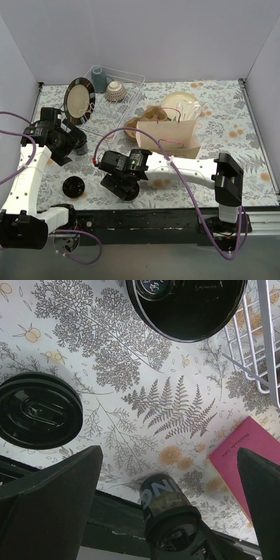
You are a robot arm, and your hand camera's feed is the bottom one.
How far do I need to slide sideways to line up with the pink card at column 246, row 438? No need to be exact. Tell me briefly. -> Something like 0.13 m right.
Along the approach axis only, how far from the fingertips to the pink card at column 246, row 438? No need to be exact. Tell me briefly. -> 0.15 m more.
